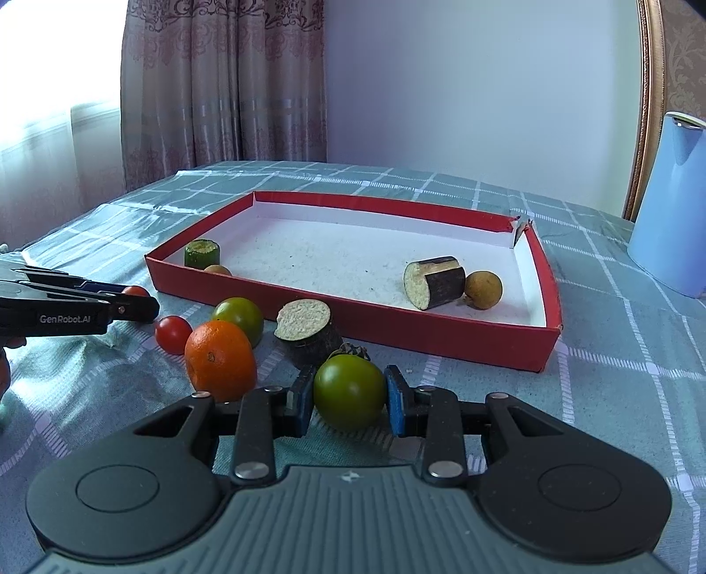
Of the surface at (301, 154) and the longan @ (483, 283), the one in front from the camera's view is the longan @ (483, 283).
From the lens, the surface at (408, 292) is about 24.5 cm away.
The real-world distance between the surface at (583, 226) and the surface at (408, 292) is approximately 38.4 cm.
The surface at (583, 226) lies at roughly 41.9 cm from the camera.
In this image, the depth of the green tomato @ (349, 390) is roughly 12.1 cm.
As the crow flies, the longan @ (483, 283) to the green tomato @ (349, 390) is 14.6 cm.
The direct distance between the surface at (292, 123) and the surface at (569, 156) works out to 106.0 cm.
